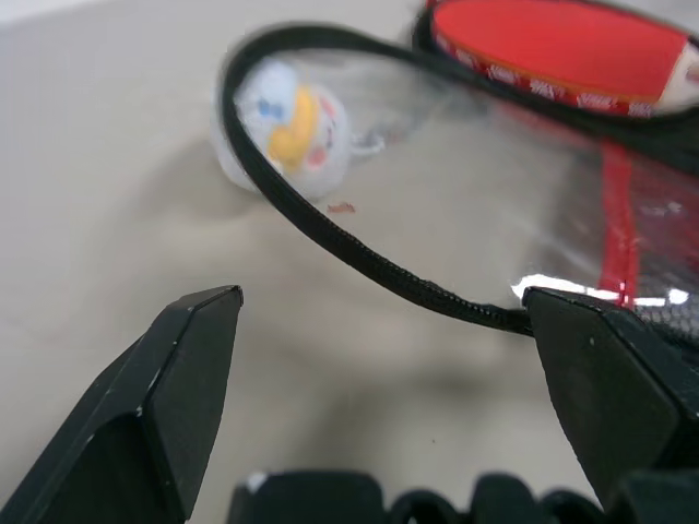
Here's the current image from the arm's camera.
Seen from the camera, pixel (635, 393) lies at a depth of 0.07 m.
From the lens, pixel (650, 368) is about 0.06 m away.
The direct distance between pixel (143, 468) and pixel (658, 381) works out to 0.08 m.
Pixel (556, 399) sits 0.09 m from the camera.
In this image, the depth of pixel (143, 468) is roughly 0.06 m.
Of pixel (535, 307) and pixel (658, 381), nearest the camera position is pixel (658, 381).
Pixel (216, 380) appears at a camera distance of 0.08 m.
